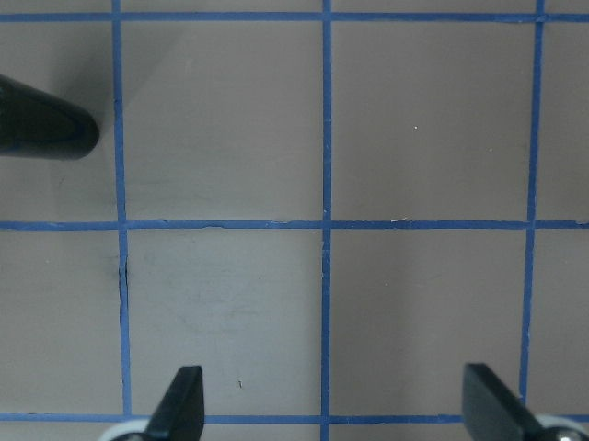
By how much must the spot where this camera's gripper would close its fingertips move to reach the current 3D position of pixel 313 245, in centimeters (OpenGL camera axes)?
(0.6, 2.8, -34.4)

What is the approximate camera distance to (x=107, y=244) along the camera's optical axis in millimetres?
504

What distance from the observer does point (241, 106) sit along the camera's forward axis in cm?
49.2

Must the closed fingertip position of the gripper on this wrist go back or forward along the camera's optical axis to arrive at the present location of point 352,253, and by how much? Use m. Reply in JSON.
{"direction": "forward", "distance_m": 0.344}

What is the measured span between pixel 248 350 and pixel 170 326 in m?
0.098

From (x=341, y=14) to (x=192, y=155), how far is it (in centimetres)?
23.6

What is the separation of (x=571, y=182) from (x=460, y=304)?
0.194 meters

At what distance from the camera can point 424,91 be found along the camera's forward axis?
491 mm

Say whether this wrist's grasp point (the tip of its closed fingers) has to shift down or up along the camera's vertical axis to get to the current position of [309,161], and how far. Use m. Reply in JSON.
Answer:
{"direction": "up", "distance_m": 0.127}

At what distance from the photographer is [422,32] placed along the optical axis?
19.13 inches

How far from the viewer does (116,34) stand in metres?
0.487

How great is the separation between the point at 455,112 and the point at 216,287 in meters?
0.346

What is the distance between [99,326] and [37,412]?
0.445 ft

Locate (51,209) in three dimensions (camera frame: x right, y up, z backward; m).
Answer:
(-0.291, 0.013, -0.502)

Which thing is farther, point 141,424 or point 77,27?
point 141,424

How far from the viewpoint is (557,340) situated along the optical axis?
51.2cm

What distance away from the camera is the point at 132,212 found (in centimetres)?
50.2

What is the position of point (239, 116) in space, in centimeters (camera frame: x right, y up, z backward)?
(-6.8, 12.0, -49.3)

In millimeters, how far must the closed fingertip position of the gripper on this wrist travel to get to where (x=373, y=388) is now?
393

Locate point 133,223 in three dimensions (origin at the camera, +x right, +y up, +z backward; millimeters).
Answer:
(-194, -5, -502)

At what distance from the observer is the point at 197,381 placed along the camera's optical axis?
0.447 feet

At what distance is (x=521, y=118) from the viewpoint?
0.493 m

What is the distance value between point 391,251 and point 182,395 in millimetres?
407
